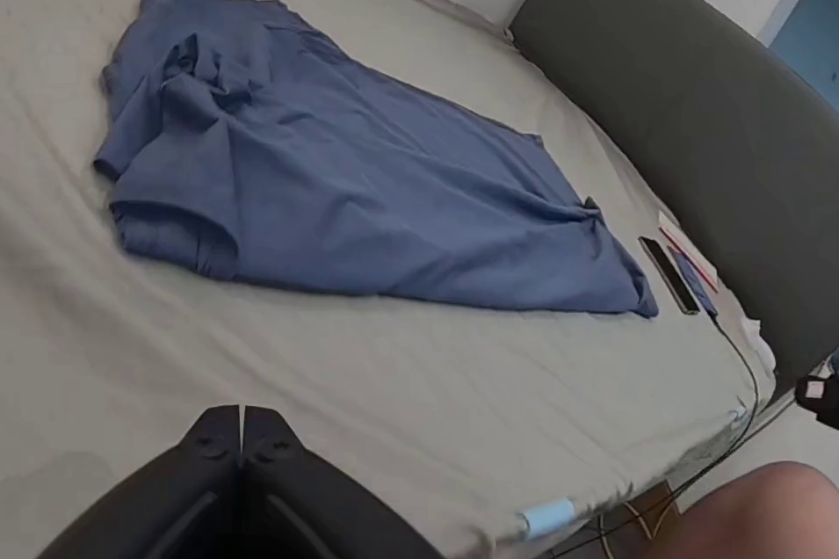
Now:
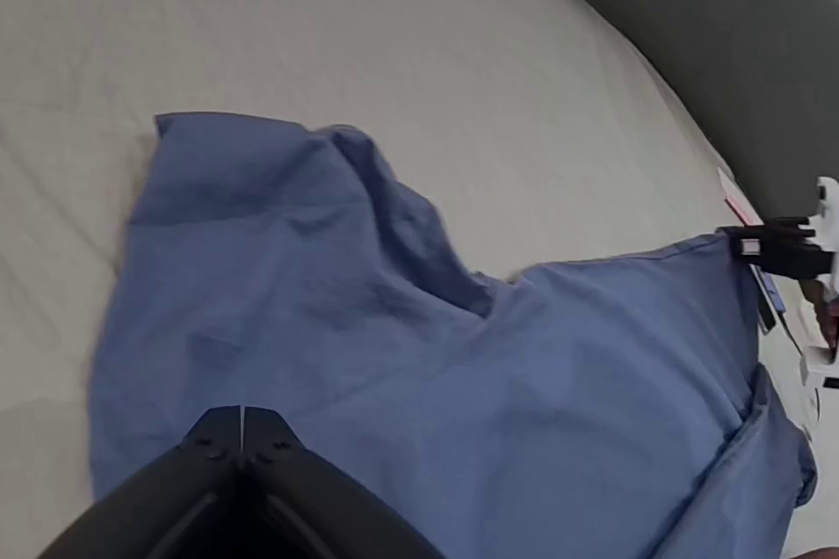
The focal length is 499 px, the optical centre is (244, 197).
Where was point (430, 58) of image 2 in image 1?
[376, 56]
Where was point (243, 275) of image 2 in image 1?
[233, 68]
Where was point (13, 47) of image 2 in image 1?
out of view
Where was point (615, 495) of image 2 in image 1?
[477, 260]
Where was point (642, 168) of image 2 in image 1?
[557, 165]
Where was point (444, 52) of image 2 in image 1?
[388, 57]
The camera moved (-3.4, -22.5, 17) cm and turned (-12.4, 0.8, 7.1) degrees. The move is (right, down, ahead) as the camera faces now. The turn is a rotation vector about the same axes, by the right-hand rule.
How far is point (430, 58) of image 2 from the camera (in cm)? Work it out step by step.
In image 1: (376, 56)
Lens distortion: too large to triangulate
Estimated depth ≈ 43.8 cm
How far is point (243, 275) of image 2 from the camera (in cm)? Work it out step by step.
In image 1: (233, 68)
Lens distortion: small
With the camera's turn undone = (233, 68) rotated by (12.4, -0.8, -7.1) degrees = (200, -53)
Parallax in y = -53 − 275 = -328 px
Pixels from centre = -53 − 197 = -250 px
Depth = (focal length × move down − pixels from centre × move ahead) / parallax = (499 × (-22.5) − (-250) × 17) / (-328) = (-11227.5 − (-4250)) / (-328) = -6977.5 / (-328) = 21.3 cm
